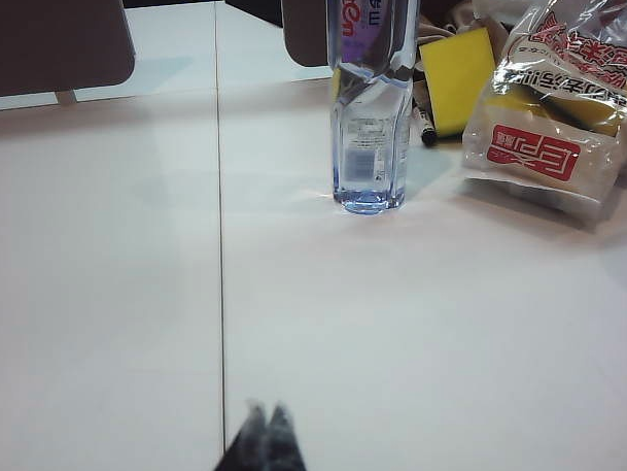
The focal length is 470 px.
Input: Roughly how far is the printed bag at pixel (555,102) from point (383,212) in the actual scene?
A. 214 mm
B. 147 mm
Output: B
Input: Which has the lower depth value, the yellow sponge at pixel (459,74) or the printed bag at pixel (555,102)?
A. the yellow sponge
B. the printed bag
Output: B
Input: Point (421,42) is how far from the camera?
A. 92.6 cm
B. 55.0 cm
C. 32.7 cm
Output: B
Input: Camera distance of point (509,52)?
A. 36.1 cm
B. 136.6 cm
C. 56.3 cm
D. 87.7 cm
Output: A
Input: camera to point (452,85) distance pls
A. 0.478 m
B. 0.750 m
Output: A
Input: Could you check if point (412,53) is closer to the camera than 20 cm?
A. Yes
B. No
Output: B
